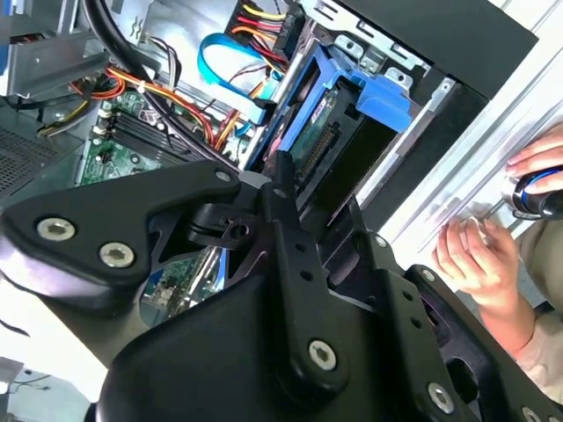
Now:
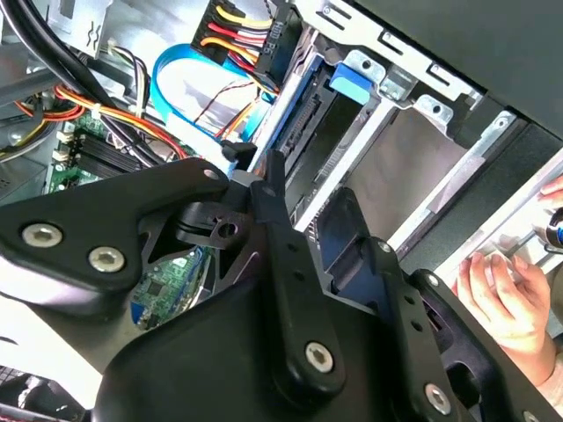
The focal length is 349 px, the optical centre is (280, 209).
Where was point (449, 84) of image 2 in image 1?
[406, 58]
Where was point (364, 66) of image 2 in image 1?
[348, 46]
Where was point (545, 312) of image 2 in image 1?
[514, 268]
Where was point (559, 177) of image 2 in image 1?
[522, 150]
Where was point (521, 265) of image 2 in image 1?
[490, 226]
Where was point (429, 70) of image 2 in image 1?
[392, 48]
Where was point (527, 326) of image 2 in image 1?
[496, 280]
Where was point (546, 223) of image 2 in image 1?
[512, 191]
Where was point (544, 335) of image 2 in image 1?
[517, 293]
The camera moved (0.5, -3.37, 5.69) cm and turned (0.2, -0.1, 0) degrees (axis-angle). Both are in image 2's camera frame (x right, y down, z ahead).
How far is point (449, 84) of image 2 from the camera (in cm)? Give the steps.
Match in image 1: (406, 58)
Lens distortion: small
Without the rotation = (406, 58) rotated by (-0.2, 0.1, 0) degrees = (406, 59)
Parallax in x = 406 − 449 = -43 px
Pixels from centre = 406 − 280 = 126 px
Depth = (focal length × move right − pixels from centre × move ahead) / parallax = (349 × 0.5 − 126 × 5.69) / (-43) = (174.5 − 716.94) / (-43) = -542.44 / (-43) = 12.6 cm
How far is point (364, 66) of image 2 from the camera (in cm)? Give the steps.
Match in image 1: (348, 46)
Lens distortion: small
Without the rotation = (348, 46) rotated by (-0.2, 0.1, 0) degrees = (349, 47)
Parallax in y = 47 − 66 = -19 px
Pixels from centre = 47 − 209 = -162 px
Depth = (focal length × move down − pixels from centre × move ahead) / parallax = (349 × (-3.37) − (-162) × 5.69) / (-19) = (-1176.13 − (-921.78)) / (-19) = -254.35 / (-19) = 13.4 cm
